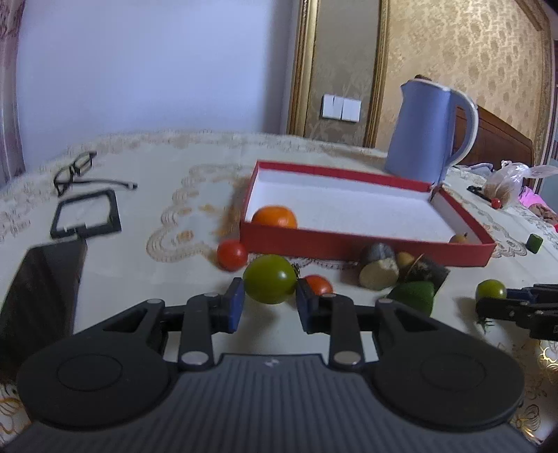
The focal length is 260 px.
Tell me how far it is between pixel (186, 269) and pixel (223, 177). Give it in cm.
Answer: 22 cm.
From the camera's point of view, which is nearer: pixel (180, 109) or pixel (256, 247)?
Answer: Pixel (256, 247).
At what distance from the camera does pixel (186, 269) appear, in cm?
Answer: 22 cm.
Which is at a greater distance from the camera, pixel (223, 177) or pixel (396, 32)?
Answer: Pixel (396, 32).
